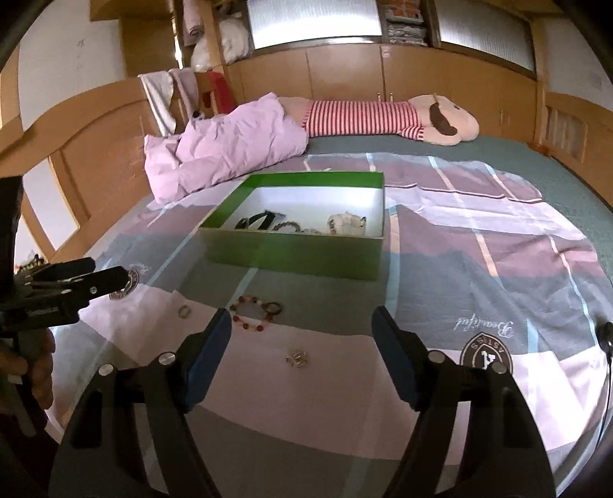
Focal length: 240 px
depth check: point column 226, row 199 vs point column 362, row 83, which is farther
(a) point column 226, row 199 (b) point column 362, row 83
b
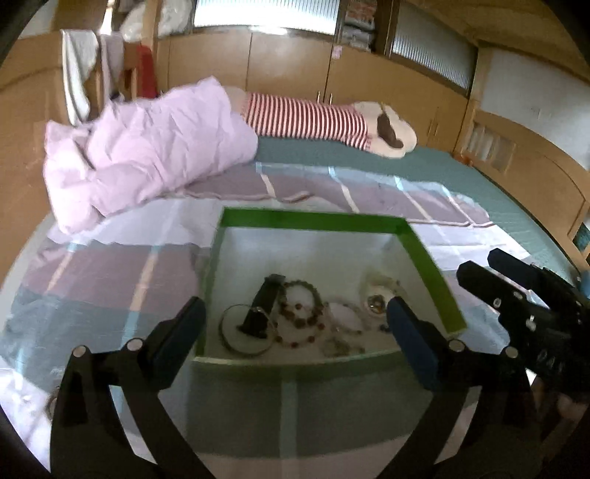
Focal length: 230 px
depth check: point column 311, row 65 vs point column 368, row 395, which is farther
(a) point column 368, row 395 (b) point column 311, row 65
b
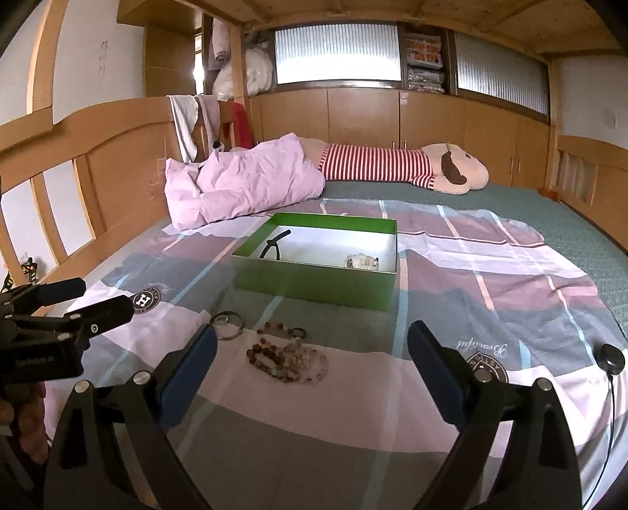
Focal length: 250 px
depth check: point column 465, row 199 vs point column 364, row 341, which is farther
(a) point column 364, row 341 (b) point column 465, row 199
b
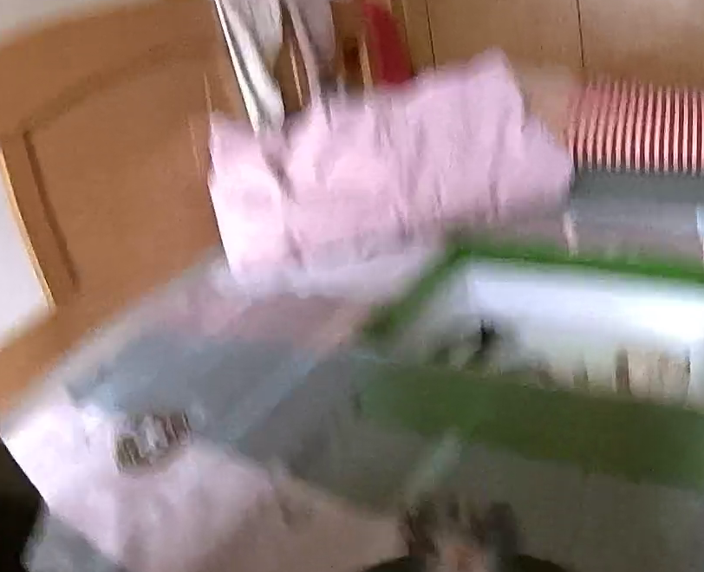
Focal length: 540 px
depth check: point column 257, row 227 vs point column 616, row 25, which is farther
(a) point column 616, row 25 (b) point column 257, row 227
a
